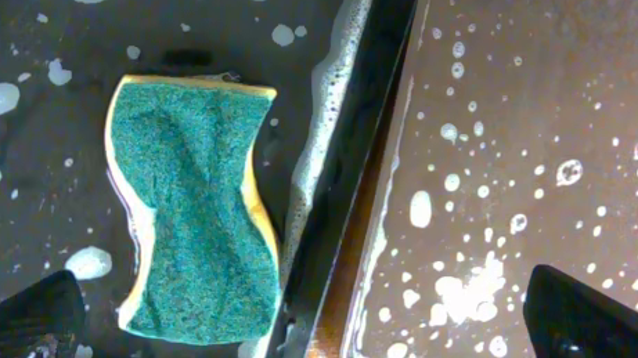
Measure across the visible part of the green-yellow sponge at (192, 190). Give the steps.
Physical size ≈ 12.1 cm
Opposite edges: (189, 77), (197, 344)
Size in the image = √((197 - 189)² + (344 - 77)²) = 267 px
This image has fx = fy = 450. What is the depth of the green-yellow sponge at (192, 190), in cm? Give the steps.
Distance = focal length × physical size / size in the image = 450 × 12.1 / 267 = 20.4 cm
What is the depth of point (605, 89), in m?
0.281
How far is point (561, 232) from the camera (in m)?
0.286
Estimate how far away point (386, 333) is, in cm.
26.1
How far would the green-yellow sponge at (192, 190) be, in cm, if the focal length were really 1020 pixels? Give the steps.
Distance = focal length × physical size / size in the image = 1020 × 12.1 / 267 = 46.2 cm
